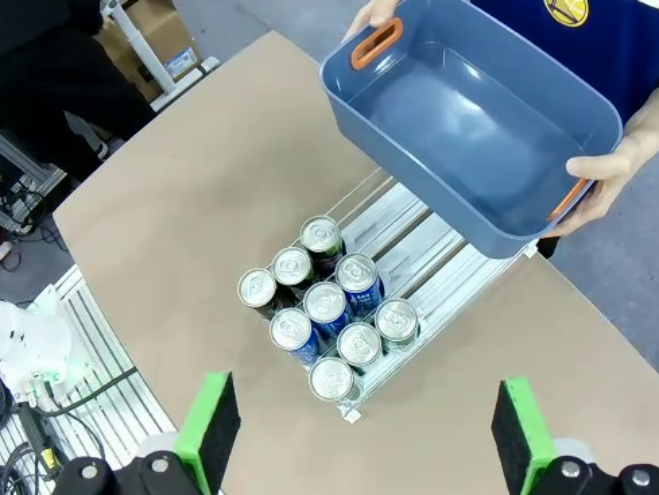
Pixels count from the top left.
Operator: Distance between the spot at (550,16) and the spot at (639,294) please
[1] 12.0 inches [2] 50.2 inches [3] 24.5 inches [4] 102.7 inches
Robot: 2
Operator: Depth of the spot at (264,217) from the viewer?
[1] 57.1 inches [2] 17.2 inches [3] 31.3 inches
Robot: 3
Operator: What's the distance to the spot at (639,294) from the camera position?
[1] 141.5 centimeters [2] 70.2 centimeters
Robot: 1
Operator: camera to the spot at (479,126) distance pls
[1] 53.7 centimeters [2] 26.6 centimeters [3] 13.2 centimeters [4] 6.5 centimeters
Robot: 1
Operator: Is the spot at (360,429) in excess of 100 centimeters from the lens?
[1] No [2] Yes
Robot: 1
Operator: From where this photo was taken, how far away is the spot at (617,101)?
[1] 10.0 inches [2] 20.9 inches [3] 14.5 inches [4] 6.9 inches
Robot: 2
